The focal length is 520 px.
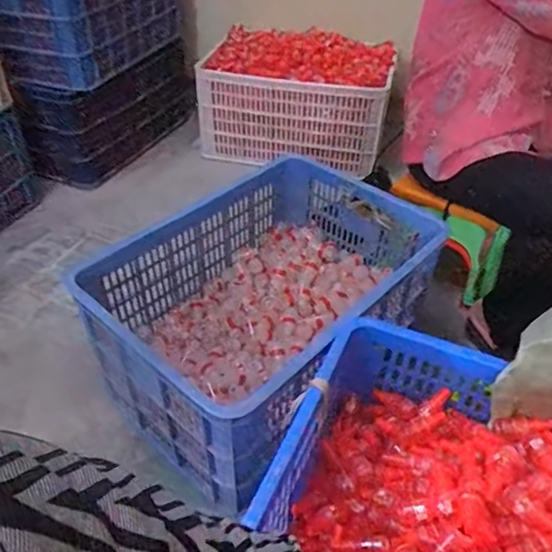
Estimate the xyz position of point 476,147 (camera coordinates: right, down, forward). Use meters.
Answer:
(0.390, -0.251, 1.020)

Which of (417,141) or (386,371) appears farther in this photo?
(417,141)

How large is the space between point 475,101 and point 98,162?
1.304 m

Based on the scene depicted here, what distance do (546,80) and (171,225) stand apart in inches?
33.61

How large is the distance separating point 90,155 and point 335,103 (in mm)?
870

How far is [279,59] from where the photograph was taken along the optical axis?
164.1cm

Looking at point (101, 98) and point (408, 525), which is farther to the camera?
point (101, 98)

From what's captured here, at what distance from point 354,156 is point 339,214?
523mm

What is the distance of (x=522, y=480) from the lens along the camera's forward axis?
2.175 feet

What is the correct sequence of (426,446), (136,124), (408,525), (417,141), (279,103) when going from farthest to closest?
(136,124) → (279,103) → (417,141) → (426,446) → (408,525)

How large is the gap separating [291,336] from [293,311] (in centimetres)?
6.0

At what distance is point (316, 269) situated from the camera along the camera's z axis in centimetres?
116.2

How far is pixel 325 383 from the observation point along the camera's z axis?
74.1cm

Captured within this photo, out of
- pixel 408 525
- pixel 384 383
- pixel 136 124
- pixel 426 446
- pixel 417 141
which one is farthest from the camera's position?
pixel 136 124

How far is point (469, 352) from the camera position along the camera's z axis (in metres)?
0.756

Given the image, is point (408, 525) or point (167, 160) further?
point (167, 160)

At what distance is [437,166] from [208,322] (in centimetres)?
57.4

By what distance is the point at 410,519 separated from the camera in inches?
27.35

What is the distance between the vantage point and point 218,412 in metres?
0.712

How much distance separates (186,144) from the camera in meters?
1.821

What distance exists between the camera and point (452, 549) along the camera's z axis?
2.107 ft

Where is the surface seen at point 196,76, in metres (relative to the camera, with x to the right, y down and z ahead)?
(-0.238, -0.595, 1.565)

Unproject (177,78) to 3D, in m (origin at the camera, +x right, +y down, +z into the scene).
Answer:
(-0.302, -0.605, 1.606)
